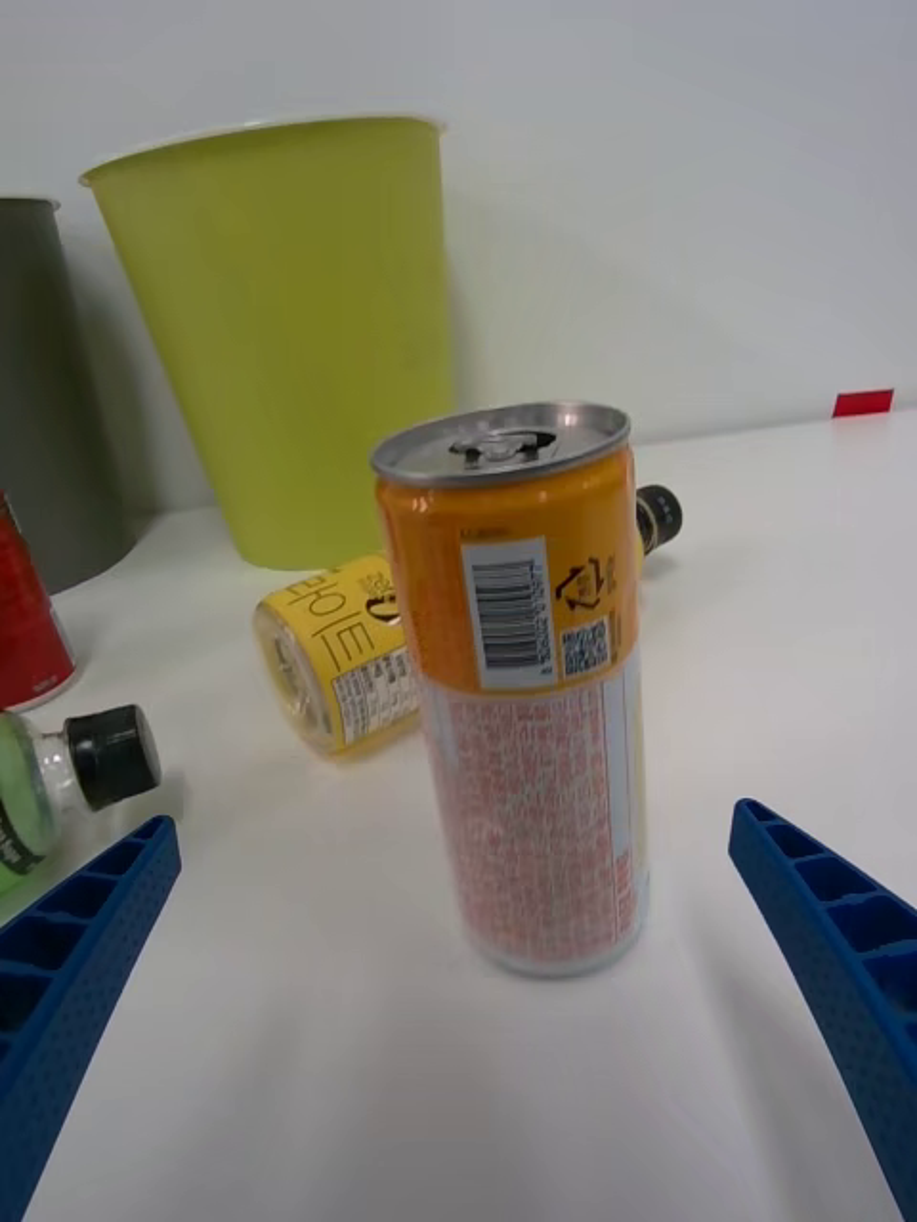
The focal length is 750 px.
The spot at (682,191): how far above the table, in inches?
7.0 in
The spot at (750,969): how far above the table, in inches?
0.0 in
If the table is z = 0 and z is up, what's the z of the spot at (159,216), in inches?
7.9 in
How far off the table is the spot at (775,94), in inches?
8.9 in
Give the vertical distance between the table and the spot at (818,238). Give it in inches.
5.3 in
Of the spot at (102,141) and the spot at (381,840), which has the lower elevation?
the spot at (381,840)
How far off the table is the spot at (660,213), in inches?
6.5 in
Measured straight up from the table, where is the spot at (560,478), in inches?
5.2 in
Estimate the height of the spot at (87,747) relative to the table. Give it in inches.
1.7 in
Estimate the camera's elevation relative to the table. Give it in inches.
6.8 in
